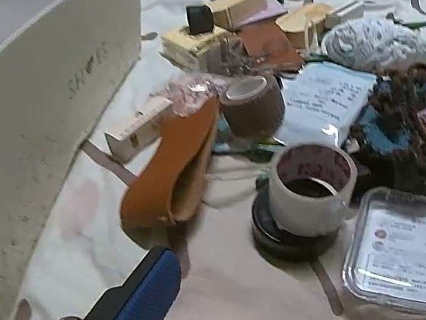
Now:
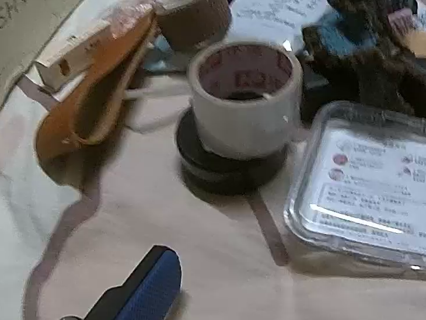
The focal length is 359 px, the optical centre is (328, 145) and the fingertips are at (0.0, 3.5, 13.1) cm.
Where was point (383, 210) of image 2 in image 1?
[414, 273]
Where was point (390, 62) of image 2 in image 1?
[421, 160]
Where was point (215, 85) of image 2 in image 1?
[284, 175]
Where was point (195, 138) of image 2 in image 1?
[270, 219]
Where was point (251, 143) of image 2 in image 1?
[319, 225]
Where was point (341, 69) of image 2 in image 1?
[381, 161]
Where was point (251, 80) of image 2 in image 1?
[310, 170]
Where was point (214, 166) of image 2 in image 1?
[286, 241]
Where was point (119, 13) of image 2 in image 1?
[177, 89]
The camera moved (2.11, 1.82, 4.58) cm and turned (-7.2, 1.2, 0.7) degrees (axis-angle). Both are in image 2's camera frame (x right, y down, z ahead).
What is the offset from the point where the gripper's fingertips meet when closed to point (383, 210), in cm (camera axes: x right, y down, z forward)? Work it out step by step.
Match in image 1: (414, 273)
Lens distortion: too large to triangulate
Depth by eye ≈ 14.1 cm
Right of the camera = (x - centre x) × depth / focal length = (383 - 328) × 14.1 / 359 = 2.2 cm
Down from the camera = (y - centre y) × depth / focal length = (210 - 145) × 14.1 / 359 = 2.6 cm
From the fingertips = (right, down, depth) - fingertips = (2.2, 2.6, 14.1) - (0.0, 3.5, 13.1) = (2.2, -0.9, 1.0) cm
Between the fingers? maybe
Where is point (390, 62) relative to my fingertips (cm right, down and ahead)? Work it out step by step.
Match in image 1: (421, 160)
Lens distortion: small
With the camera's turn undone = (421, 160) rotated by (7.2, -1.2, -0.7) degrees = (413, 114)
Shift in y = 114 - 62 = 52 px
Pixels from centre = 114 - 145 = -31 px
Depth = (focal length × move down - pixels from centre × move ahead) / shift = (359 × 1.82 - (-31) × 4.58) / 52 = (653.38 - (-141.98)) / 52 = 795.36 / 52 = 15.3 cm
Right of the camera = (x - centre x) × depth / focal length = (390 - 328) × 15.3 / 359 = 2.6 cm
Down from the camera = (y - centre y) × depth / focal length = (62 - 145) × 15.3 / 359 = -3.5 cm
From the fingertips = (right, down, depth) - fingertips = (2.6, -3.5, 15.3) - (0.0, 3.5, 13.1) = (2.6, -7.0, 2.2) cm
Between the fingers? no
